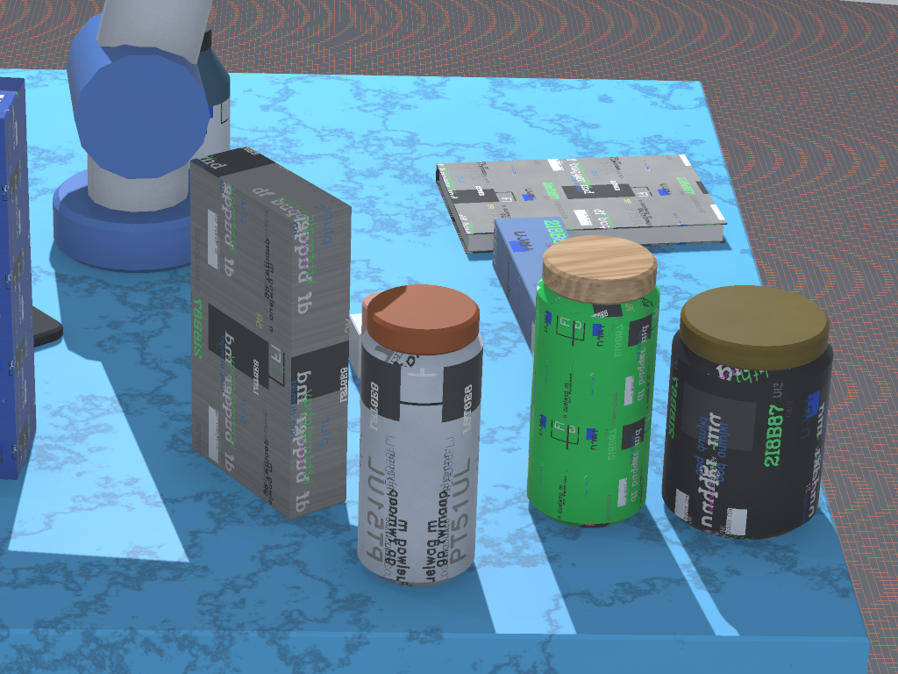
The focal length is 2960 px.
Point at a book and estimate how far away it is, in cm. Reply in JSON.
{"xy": [583, 198], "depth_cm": 202.9}
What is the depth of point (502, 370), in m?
1.82
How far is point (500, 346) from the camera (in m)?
1.85
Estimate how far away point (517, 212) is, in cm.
200.3
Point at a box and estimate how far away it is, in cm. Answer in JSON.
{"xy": [270, 329], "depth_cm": 161.0}
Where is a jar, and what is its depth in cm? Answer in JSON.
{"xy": [747, 412], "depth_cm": 160.0}
